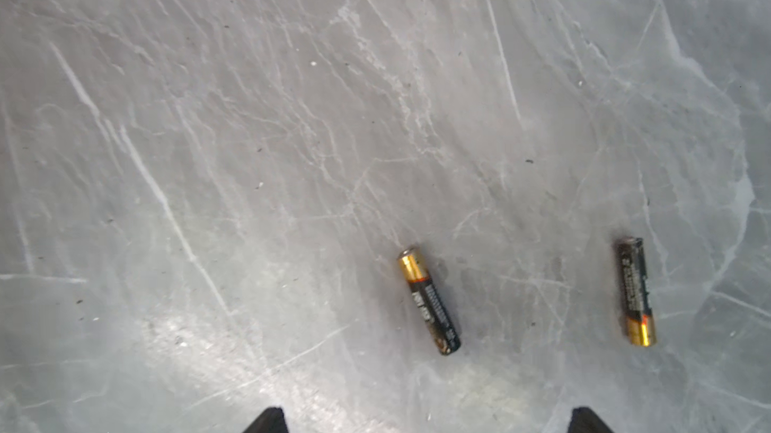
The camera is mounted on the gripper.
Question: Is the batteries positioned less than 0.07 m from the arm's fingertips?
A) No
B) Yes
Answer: B

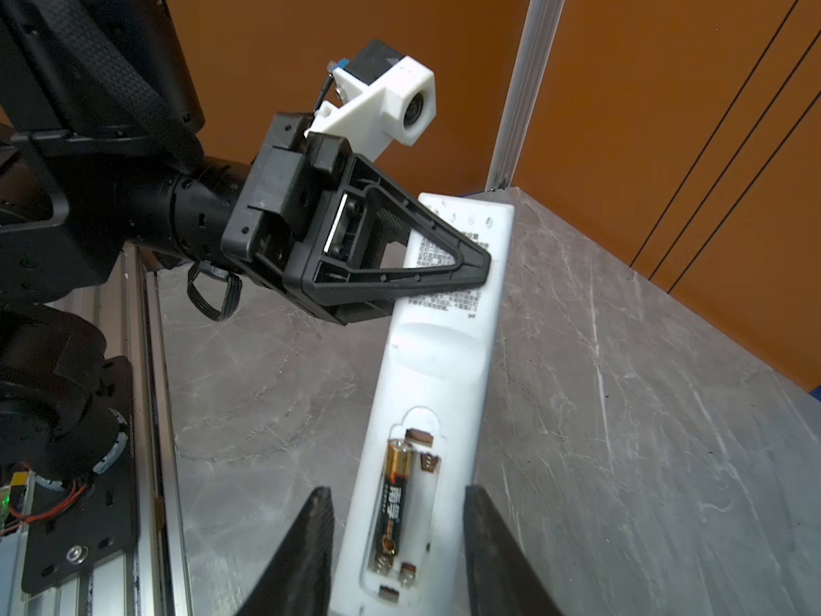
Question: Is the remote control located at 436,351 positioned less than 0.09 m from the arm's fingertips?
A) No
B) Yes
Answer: B

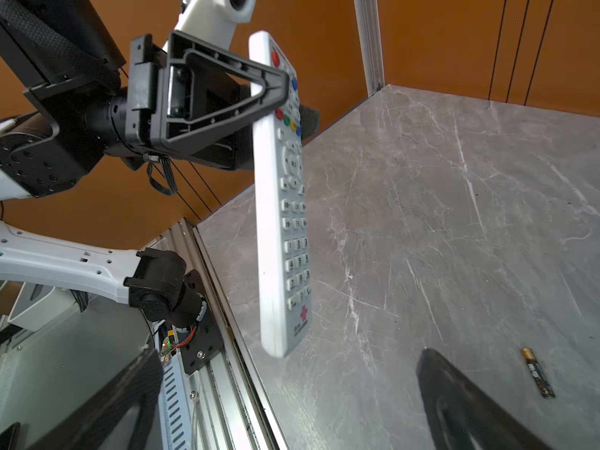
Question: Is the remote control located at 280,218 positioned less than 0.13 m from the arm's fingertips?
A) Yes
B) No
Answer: A

